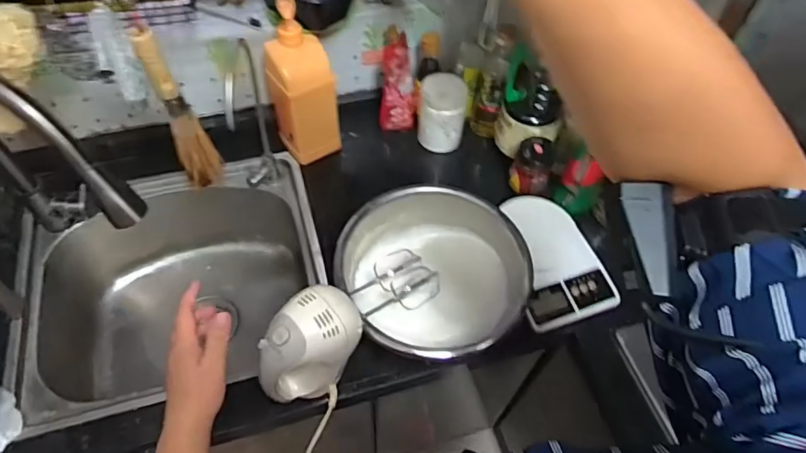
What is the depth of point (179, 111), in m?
0.661
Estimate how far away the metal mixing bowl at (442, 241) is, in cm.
77.3
